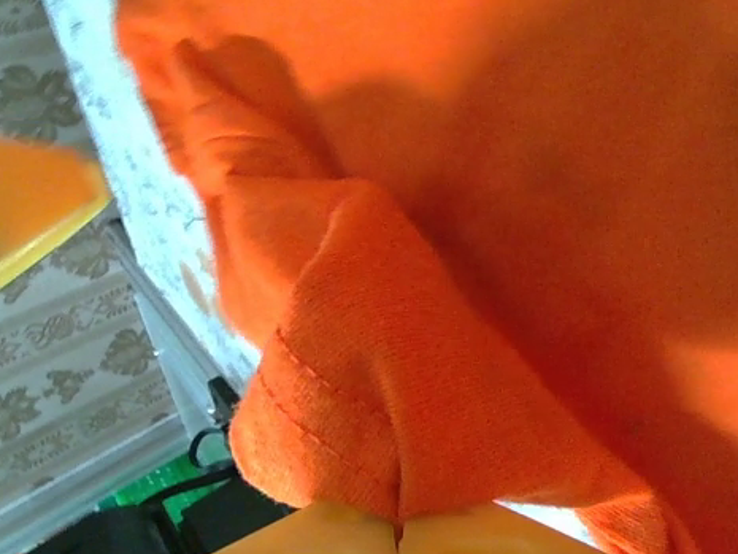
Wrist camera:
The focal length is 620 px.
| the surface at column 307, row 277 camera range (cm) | 10.1 |
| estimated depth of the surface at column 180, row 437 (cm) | 74.1 |
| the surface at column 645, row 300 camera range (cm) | 10.2 |
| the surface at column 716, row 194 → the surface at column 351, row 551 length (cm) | 6.7 |
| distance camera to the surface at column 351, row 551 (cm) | 7.0 |
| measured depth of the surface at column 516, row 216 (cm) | 11.8 |
